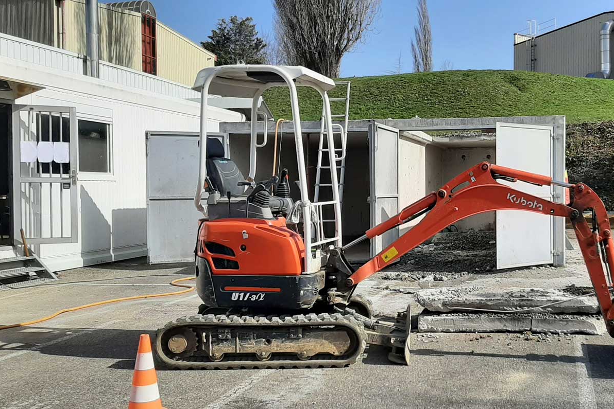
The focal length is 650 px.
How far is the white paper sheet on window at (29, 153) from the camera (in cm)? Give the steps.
Endpoints: (28, 141), (28, 163)
Physical span ≈ 37.7 cm
Span in the image = 163 - 141 = 22 px
Depth = focal length × physical span / span in the image = 650 × 37.7 / 22 = 1113.9 cm
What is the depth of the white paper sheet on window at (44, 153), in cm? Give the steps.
Endpoints: (45, 141), (45, 163)
Physical span ≈ 37.1 cm
Span in the image = 163 - 141 = 22 px
Depth = focal length × physical span / span in the image = 650 × 37.1 / 22 = 1096.1 cm
